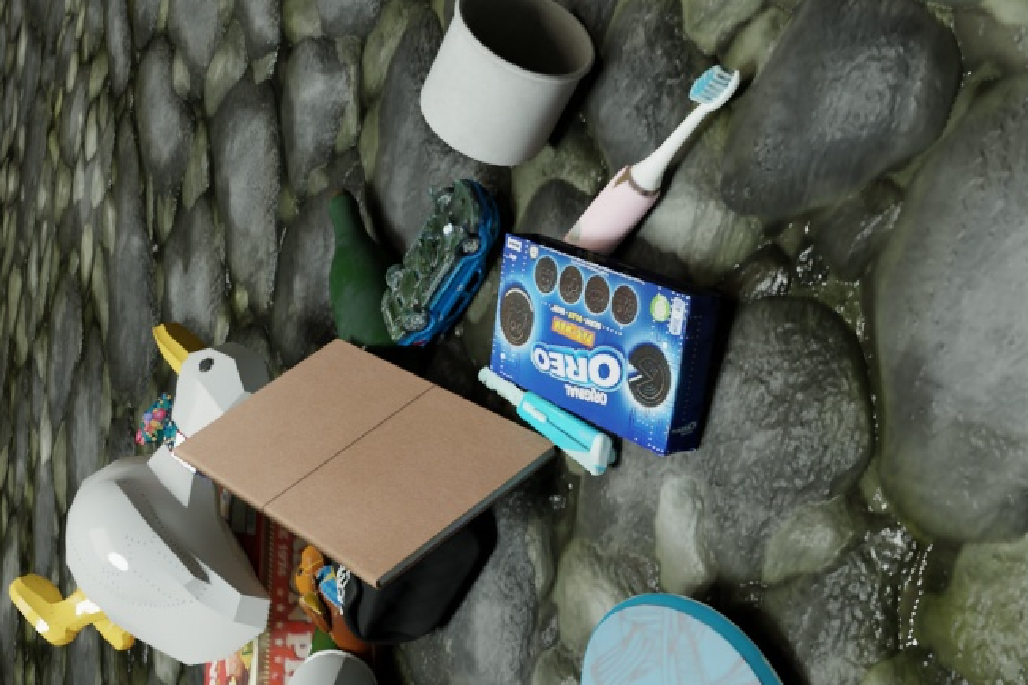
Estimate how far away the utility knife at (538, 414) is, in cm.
85.4
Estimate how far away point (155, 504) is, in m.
1.043
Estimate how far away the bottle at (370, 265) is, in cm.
104.0
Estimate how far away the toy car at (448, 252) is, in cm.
93.6
